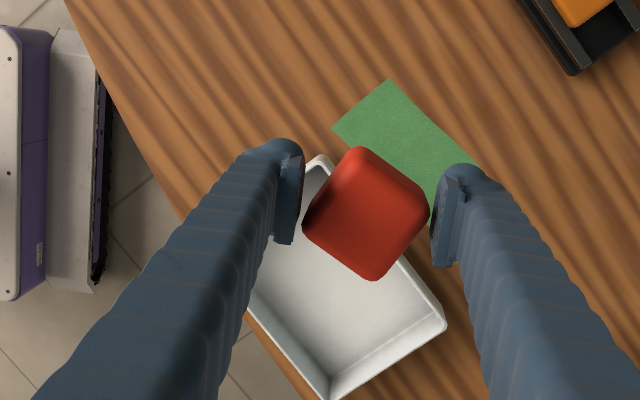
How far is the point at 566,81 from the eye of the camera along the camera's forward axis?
60.0 cm

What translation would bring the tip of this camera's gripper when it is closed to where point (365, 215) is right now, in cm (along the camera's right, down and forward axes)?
(-0.2, 0.7, -1.7)

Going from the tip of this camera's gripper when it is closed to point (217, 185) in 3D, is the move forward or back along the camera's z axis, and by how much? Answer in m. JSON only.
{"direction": "back", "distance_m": 0.079}

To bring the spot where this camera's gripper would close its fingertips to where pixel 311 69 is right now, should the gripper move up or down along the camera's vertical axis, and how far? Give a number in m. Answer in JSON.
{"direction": "up", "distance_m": 0.135}

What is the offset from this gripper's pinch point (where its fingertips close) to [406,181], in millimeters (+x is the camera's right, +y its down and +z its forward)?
(20, -9, 3)

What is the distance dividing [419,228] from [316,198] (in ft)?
0.174

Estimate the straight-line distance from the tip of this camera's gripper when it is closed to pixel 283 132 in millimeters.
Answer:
345

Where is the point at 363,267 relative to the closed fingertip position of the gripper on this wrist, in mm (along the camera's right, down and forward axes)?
(-3, 33, -11)

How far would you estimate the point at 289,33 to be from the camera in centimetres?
61.1

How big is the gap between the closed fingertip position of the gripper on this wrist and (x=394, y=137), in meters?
0.334

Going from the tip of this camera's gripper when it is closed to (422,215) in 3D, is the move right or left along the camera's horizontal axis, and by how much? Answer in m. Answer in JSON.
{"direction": "right", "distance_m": 0.025}

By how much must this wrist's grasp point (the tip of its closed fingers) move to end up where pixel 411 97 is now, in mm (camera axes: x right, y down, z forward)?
(70, -105, 313)

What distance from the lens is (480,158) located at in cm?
62.4

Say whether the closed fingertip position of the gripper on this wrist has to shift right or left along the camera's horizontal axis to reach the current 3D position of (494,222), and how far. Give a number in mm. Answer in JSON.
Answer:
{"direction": "right", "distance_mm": 40}

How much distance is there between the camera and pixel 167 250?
0.151 meters

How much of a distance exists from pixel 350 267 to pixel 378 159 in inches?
2.27

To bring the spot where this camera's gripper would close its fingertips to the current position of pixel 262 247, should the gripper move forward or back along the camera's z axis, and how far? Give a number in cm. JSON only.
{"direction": "back", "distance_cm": 7.6}

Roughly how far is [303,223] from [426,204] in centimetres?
6.0

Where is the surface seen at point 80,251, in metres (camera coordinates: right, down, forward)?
(-0.537, 0.116, 1.344)

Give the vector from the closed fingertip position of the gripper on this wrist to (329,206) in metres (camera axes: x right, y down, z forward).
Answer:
(-0.020, 0.003, -0.016)
